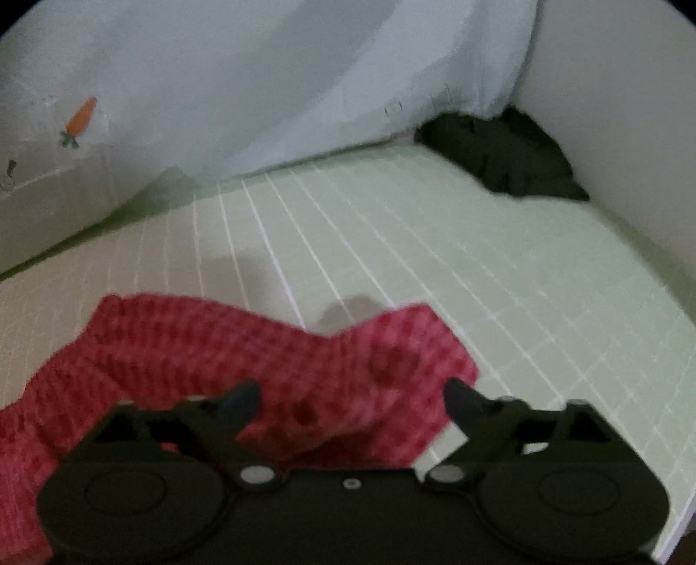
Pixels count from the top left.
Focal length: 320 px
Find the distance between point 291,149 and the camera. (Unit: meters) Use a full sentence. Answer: From where the picture was taken, point 291,149 is about 0.430m away.
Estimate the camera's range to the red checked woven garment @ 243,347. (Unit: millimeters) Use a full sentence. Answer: The red checked woven garment @ 243,347 sits 210mm from the camera.
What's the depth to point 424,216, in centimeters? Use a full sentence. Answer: Seen from the camera, point 424,216 lies at a depth of 37.5cm.
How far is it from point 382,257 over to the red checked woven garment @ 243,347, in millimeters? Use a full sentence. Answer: From point 382,257 to the red checked woven garment @ 243,347 it is 163mm.
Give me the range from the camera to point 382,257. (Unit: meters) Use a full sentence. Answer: The depth of point 382,257 is 0.313m.
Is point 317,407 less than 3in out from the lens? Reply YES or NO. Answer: NO
